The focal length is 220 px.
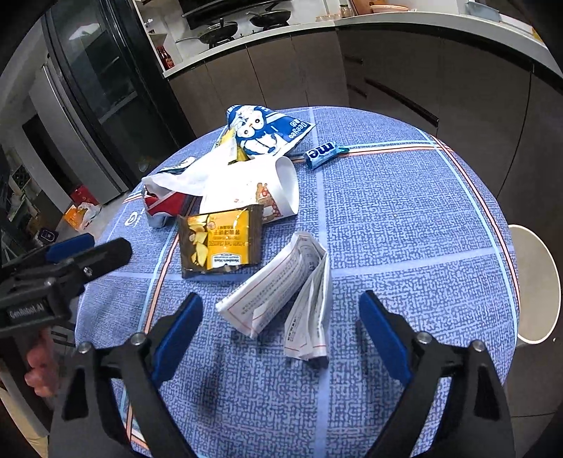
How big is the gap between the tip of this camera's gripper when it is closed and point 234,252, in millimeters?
52

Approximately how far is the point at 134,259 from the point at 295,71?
156.6 centimetres

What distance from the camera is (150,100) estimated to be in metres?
1.12

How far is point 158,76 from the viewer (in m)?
1.04

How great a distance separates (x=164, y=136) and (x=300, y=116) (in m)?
1.51

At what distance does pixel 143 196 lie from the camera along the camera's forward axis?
18.5cm

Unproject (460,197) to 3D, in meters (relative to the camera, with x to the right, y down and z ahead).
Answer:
(0.170, -0.037, 0.154)

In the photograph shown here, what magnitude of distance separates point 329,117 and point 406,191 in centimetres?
19.8

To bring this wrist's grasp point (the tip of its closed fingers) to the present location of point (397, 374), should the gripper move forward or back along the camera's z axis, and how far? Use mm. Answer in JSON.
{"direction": "back", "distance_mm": 69}

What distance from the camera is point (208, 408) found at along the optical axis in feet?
0.36

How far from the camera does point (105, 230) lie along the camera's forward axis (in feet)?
0.96

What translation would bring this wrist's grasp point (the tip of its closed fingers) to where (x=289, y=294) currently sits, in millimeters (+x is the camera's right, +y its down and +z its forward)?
(3, 0, 2)

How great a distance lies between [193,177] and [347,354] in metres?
0.21

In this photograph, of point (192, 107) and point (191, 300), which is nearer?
point (191, 300)

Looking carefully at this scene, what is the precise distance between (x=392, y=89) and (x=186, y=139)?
1480 mm

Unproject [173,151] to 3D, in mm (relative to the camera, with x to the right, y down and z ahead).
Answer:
(-874, -670, 1478)

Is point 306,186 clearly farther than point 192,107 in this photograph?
No

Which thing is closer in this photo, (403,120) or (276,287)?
(276,287)

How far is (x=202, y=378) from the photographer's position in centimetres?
12.4

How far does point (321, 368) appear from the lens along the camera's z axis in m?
0.11

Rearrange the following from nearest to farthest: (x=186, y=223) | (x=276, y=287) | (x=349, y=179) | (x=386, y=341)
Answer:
(x=386, y=341), (x=276, y=287), (x=186, y=223), (x=349, y=179)

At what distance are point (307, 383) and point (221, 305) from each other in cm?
7.2

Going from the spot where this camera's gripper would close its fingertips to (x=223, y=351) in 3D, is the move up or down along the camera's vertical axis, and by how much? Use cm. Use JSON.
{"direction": "down", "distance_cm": 4.6}

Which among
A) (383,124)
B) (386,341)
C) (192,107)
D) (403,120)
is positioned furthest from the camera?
(192,107)

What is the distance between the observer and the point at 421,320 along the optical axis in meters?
0.11

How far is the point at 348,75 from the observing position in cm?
116.7

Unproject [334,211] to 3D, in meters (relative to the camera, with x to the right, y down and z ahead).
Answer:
(0.045, -0.021, 0.187)
